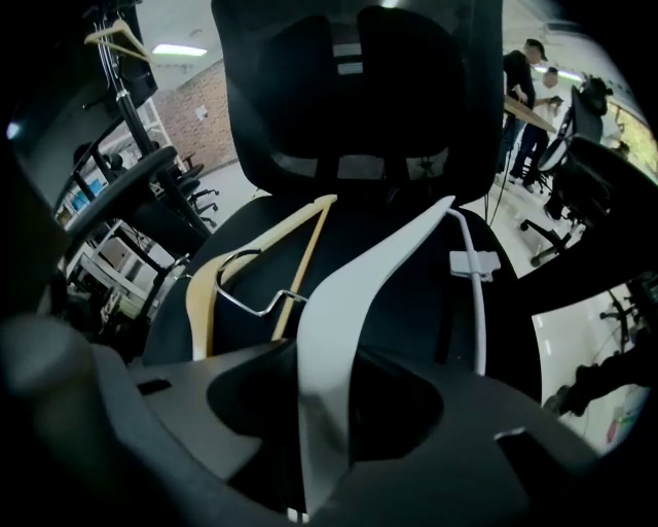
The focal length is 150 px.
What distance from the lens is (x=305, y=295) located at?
0.176 meters

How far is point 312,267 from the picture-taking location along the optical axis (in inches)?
7.89

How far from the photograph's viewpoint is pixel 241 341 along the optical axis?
0.484ft

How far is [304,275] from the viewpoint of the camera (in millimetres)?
193

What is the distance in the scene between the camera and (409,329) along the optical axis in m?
0.137

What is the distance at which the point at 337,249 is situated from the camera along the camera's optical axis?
212mm

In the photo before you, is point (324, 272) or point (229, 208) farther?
point (229, 208)

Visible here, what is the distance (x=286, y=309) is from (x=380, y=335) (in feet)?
0.341

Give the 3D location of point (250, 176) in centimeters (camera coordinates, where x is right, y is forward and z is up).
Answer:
(-18.0, 31.2, 19.6)

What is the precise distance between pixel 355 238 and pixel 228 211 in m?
1.740

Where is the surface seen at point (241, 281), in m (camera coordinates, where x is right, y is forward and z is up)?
(-0.118, 0.195, -0.027)

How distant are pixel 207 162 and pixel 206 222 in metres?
3.488

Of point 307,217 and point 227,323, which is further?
point 307,217

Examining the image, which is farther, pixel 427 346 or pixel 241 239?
pixel 241 239

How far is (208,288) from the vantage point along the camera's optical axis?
0.179 m

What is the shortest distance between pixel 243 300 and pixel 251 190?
1948 millimetres

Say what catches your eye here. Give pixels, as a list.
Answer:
- thin wire hook (235, 302)

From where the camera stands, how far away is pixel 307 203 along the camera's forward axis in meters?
0.295
